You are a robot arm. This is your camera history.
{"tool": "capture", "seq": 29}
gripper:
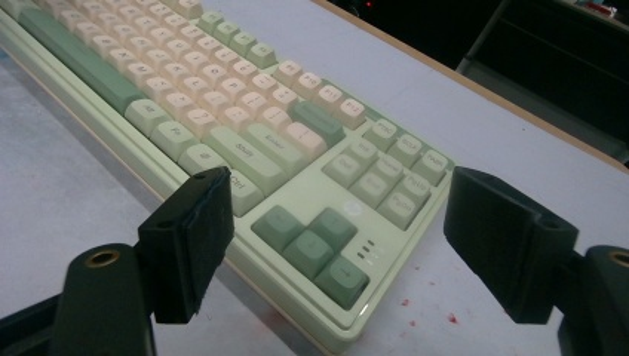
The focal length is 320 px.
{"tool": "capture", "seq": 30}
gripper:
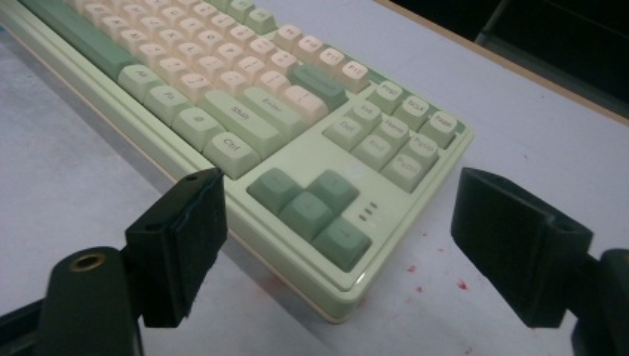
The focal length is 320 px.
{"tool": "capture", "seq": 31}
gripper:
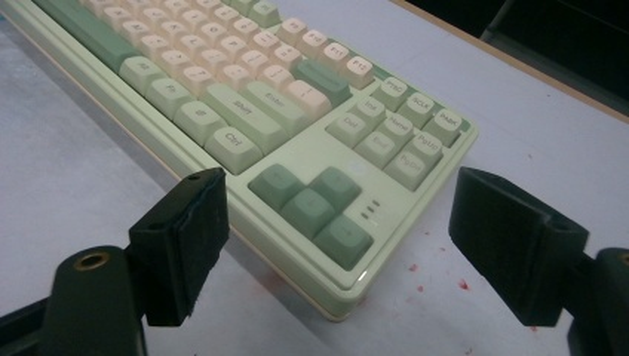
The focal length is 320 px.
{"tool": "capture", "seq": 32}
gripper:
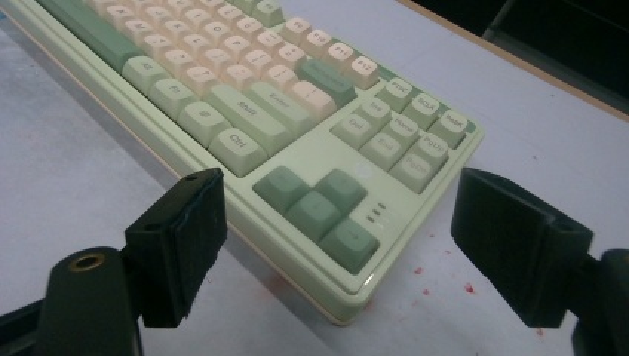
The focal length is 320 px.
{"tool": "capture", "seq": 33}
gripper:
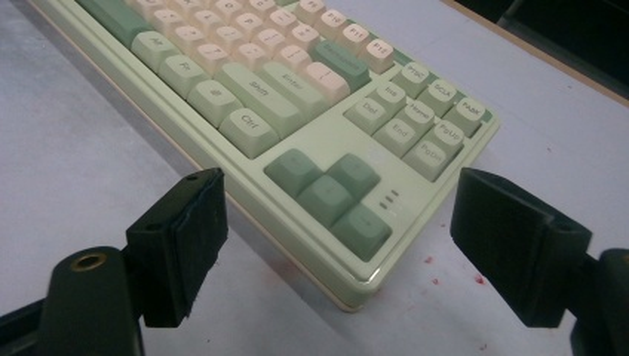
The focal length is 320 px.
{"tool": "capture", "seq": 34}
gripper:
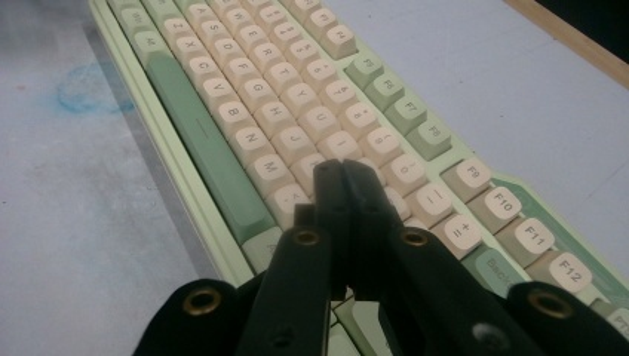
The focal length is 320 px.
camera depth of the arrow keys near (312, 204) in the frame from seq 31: 13.6 centimeters
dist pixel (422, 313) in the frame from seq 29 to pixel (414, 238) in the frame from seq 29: 4.0 centimeters
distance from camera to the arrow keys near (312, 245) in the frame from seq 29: 14.5 centimeters
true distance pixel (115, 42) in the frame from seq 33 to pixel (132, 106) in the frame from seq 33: 3.3 centimeters
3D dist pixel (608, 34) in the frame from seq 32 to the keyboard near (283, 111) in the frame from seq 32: 159.3 centimeters
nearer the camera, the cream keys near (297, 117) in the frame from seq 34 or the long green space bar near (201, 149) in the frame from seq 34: the long green space bar
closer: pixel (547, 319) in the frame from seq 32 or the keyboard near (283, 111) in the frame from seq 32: pixel (547, 319) in the frame from seq 32
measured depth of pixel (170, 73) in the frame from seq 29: 20.5 centimeters
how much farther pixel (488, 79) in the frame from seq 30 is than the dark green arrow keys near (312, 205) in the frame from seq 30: 20.4 centimeters
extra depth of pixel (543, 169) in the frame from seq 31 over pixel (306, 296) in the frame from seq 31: 11.6 centimeters
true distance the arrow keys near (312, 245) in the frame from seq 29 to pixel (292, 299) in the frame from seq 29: 2.4 centimeters
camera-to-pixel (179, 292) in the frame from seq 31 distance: 7.1 centimeters
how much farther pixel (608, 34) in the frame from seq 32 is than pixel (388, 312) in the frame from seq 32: 104.9 centimeters
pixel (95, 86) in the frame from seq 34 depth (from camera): 19.5 centimeters
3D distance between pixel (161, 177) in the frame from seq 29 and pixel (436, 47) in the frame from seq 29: 172.0 centimeters
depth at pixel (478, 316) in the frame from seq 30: 15.3 centimeters
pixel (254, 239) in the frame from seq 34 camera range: 13.0 centimeters
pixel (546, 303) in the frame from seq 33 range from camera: 7.4 centimeters
